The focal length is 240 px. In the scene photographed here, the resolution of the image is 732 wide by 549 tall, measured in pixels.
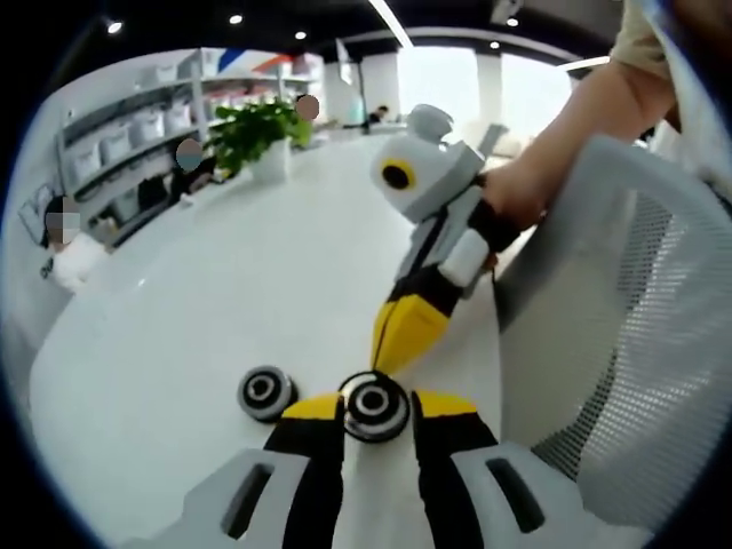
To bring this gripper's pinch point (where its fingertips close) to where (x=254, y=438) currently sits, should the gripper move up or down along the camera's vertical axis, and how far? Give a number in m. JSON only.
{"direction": "down", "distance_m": 0.053}

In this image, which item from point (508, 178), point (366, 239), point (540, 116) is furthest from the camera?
point (540, 116)

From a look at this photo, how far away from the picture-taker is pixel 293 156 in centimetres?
113.8

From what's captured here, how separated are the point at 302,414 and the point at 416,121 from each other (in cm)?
19.0

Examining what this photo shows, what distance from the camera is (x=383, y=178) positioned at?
0.18m

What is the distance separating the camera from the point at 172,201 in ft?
4.44

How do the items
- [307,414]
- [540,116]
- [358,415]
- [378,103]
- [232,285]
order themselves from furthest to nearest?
[378,103] > [540,116] > [232,285] > [358,415] > [307,414]

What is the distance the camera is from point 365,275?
0.865ft

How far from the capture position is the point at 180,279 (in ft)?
0.98

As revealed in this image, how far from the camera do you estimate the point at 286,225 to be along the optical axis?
393mm

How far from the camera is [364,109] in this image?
171.2 cm

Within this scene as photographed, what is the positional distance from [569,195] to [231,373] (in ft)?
1.09

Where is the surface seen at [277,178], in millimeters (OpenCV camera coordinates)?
(-318, -335, 706)

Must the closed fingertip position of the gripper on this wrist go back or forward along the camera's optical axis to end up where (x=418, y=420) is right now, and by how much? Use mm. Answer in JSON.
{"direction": "back", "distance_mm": 31}

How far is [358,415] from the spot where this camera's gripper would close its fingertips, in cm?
2.6

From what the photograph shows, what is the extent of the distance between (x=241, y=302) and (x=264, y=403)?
0.15 m

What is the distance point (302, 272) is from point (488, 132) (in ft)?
3.51

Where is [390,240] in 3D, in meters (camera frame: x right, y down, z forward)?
(0.022, -0.053, 0.318)

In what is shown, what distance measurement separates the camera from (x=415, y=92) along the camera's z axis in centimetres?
388.4

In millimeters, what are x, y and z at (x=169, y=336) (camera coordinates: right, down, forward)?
(-241, 66, 206)

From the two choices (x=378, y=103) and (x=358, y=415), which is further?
(x=378, y=103)

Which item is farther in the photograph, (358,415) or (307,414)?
(358,415)

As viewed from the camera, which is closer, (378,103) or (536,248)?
(536,248)

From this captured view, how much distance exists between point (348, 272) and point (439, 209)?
0.424ft

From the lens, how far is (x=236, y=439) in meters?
0.13

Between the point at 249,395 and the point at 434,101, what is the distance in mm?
5519

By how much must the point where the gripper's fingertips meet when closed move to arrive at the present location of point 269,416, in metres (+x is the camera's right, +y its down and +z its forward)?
(-0.071, 0.030, 0.014)
